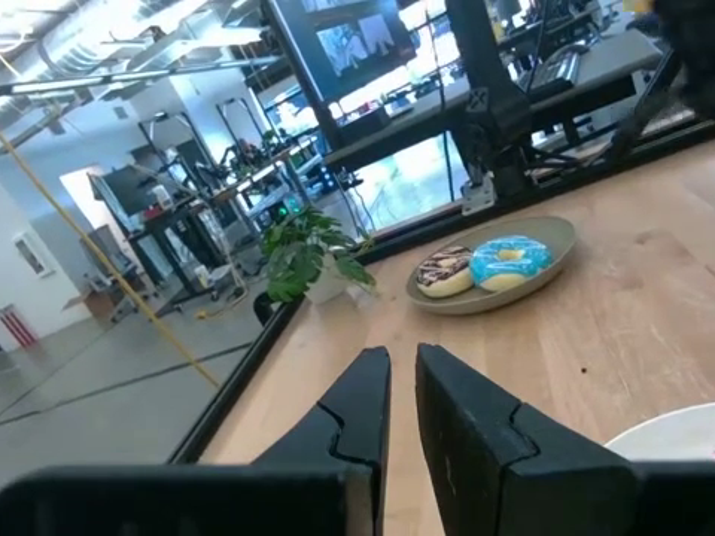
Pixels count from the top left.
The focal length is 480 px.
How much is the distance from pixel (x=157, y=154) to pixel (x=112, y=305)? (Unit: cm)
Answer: 167.5
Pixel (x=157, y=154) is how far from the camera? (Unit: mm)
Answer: 4766
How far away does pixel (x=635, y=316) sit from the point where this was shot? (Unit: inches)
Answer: 15.0
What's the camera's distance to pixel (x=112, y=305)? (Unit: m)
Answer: 5.056
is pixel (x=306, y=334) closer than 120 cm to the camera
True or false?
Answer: True
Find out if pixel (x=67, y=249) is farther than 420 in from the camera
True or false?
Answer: False
